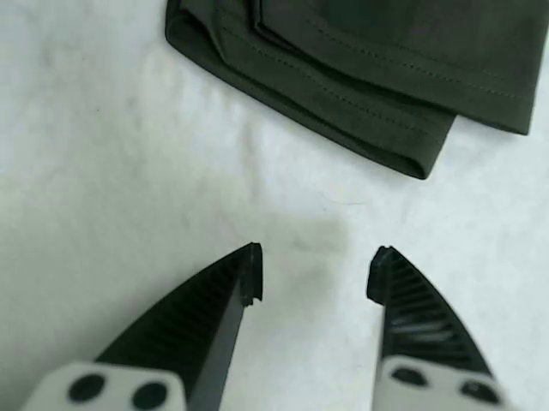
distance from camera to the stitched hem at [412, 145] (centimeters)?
14.5 centimeters
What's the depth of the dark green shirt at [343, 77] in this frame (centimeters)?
14.7 centimeters
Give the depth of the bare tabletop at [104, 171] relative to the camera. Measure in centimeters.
14.7 centimeters
